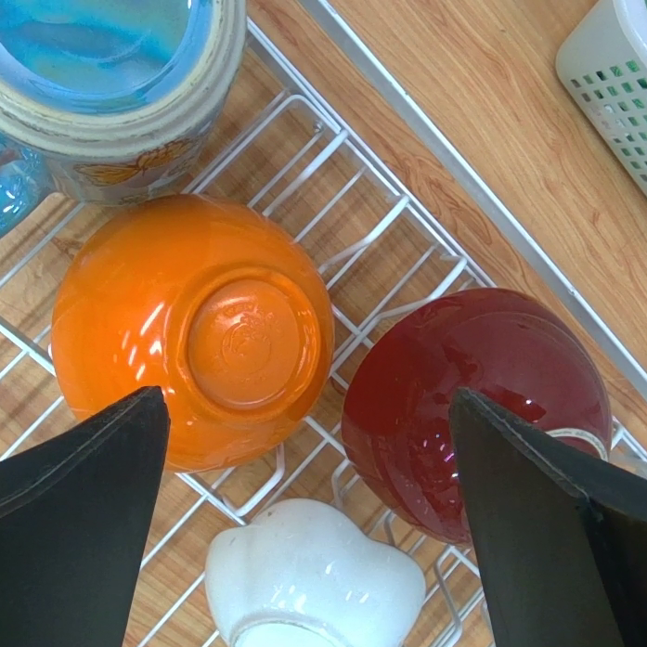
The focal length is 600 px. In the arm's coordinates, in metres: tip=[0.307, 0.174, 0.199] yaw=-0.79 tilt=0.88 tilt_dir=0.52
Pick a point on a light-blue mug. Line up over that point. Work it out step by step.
Light-blue mug: at (73, 69)
Spot straight below the gripper: (264, 377)
Offset right in the picture ≈ -0.055 m
Offset up in the picture ≈ 0.085 m
Picture right, in the arm's axes = (cos(yaw), sin(yaw)) = (cos(-0.79), sin(-0.79)) = (0.704, -0.710)
Picture up, in the arm's axes = (-sin(yaw), cos(yaw)) = (0.710, 0.704)
Move = offset right * picture right + offset up * picture up = -0.055 * (0.704, -0.710) + 0.085 * (0.710, 0.704) = (0.022, 0.099) m
Target = tip + move = (0.307, 0.174) + (0.022, 0.099) = (0.329, 0.273) m
Length of the move = sqrt(0.022^2 + 0.099^2) = 0.101 m
Lined up before moving (within 0.02 m)? 0.101 >= 0.02, so no
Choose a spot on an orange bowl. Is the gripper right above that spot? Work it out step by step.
Orange bowl: at (191, 328)
Spot straight below the gripper: (264, 377)
Offset right in the picture ≈ -0.023 m
Offset up in the picture ≈ 0.017 m
Picture right, in the arm's axes = (cos(yaw), sin(yaw)) = (cos(-0.79), sin(-0.79)) = (0.704, -0.710)
Picture up, in the arm's axes = (-sin(yaw), cos(yaw)) = (0.710, 0.704)
Move = offset right * picture right + offset up * picture up = -0.023 * (0.704, -0.710) + 0.017 * (0.710, 0.704) = (-0.004, 0.028) m
Target = tip + move = (0.307, 0.174) + (-0.004, 0.028) = (0.303, 0.202) m
Length of the move = sqrt((-0.004)^2 + 0.028^2) = 0.028 m
Lined up (within 0.02 m)? 0.028 >= 0.02, so no
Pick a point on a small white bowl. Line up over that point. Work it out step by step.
Small white bowl: at (312, 591)
Spot straight below the gripper: (264, 377)
Offset right in the picture ≈ 0.022 m
Offset up in the picture ≈ -0.087 m
Picture right, in the arm's axes = (cos(yaw), sin(yaw)) = (cos(-0.79), sin(-0.79)) = (0.704, -0.710)
Picture up, in the arm's axes = (-sin(yaw), cos(yaw)) = (0.710, 0.704)
Move = offset right * picture right + offset up * picture up = 0.022 * (0.704, -0.710) + (-0.087) * (0.710, 0.704) = (-0.046, -0.077) m
Target = tip + move = (0.307, 0.174) + (-0.046, -0.077) = (0.261, 0.097) m
Length of the move = sqrt((-0.046)^2 + (-0.077)^2) = 0.090 m
Lined up before moving (within 0.02 m)? 0.090 >= 0.02, so no
